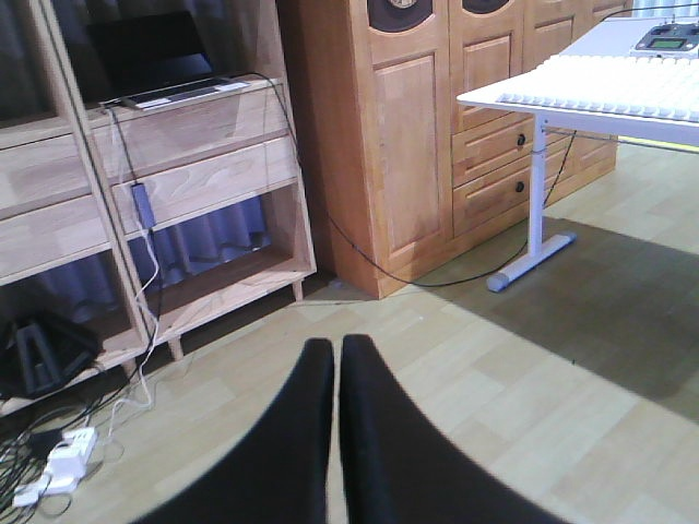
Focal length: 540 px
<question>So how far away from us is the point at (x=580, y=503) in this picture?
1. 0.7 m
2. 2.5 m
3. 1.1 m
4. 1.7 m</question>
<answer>3. 1.1 m</answer>
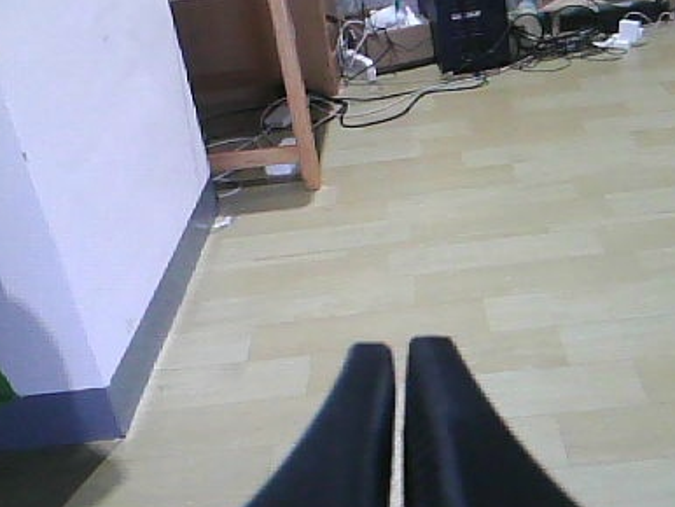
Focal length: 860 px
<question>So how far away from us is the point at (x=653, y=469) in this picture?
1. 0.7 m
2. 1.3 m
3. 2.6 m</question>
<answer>2. 1.3 m</answer>
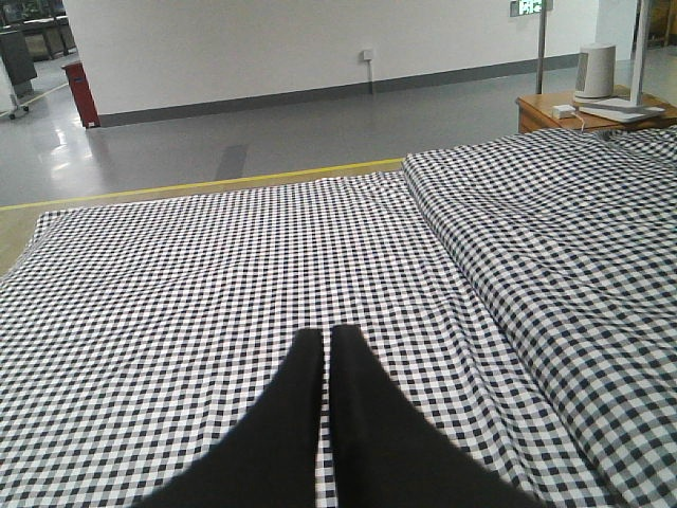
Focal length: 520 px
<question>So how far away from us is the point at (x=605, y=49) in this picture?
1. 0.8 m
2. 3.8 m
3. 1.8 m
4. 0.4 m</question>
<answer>3. 1.8 m</answer>
